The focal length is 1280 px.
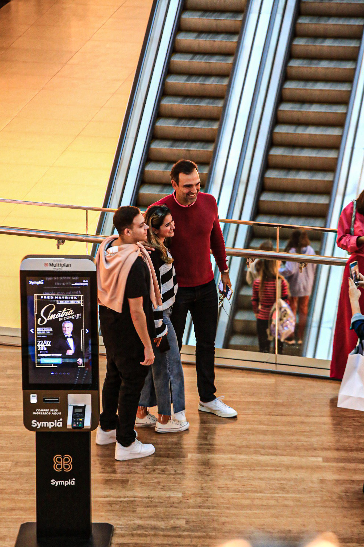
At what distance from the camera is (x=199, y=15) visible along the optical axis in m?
21.6

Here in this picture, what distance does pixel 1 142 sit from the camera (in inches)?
885

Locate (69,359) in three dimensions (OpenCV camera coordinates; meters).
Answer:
(-0.51, 0.39, 5.84)

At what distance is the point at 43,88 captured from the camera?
2533 cm

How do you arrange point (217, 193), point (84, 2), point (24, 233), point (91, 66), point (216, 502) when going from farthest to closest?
point (84, 2)
point (91, 66)
point (217, 193)
point (24, 233)
point (216, 502)

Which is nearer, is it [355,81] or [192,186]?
[192,186]

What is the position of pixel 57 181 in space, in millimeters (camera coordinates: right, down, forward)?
(-2027, -1488, 20797)

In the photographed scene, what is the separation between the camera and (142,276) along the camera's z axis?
6941mm

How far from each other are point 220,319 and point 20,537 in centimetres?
524

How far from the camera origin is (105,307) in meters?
7.26

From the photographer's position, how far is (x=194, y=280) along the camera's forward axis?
856 centimetres

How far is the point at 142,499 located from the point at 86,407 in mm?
1303

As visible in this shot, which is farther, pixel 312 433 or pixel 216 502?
pixel 312 433

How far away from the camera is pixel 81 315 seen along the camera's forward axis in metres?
5.84

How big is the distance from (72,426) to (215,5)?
1684cm

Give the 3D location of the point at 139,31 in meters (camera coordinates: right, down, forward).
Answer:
(-0.96, -5.52, 29.23)

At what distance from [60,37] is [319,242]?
1951 cm

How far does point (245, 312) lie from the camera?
10.8 m

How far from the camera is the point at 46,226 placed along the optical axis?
12.3 metres

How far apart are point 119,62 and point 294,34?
23.2 ft

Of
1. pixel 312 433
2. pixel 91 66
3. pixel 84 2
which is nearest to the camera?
pixel 312 433

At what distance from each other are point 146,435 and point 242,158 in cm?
988

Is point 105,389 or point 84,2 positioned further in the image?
point 84,2
